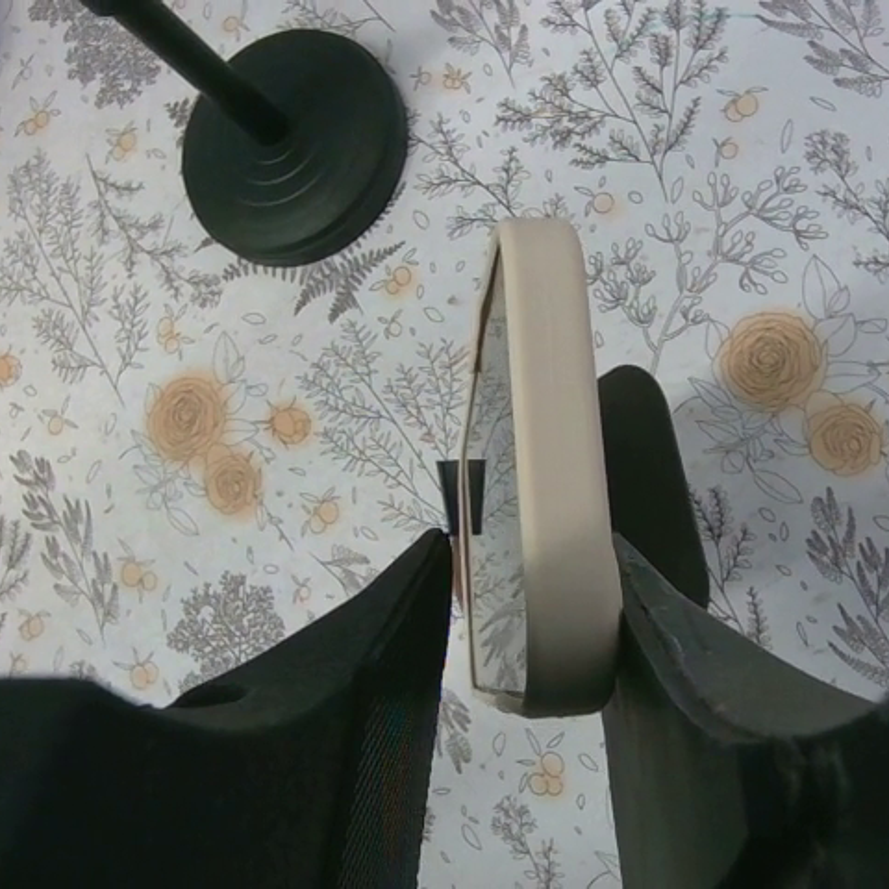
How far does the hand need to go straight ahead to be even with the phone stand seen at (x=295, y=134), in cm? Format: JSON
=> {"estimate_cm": 25.6}
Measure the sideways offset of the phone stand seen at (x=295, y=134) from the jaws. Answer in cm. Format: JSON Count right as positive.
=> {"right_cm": -10.2}
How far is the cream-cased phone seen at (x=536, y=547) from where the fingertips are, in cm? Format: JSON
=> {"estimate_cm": 3.9}
